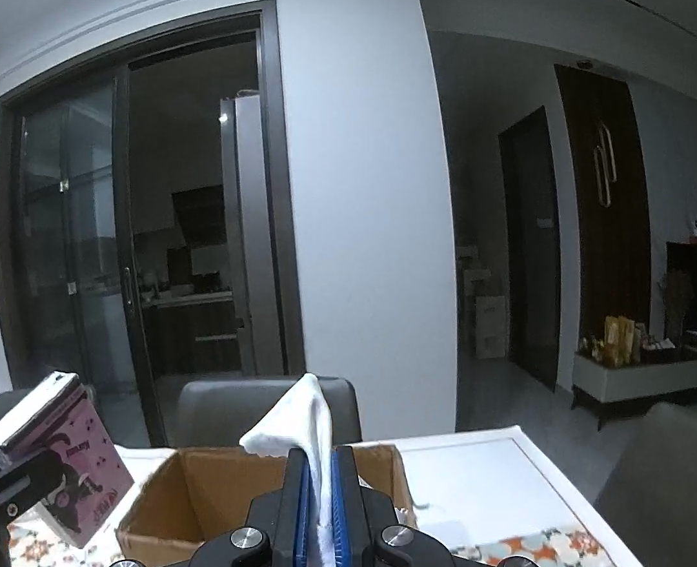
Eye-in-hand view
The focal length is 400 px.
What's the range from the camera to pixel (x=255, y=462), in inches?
14.0 inches
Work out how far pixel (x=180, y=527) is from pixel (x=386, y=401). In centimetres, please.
123.3 centimetres
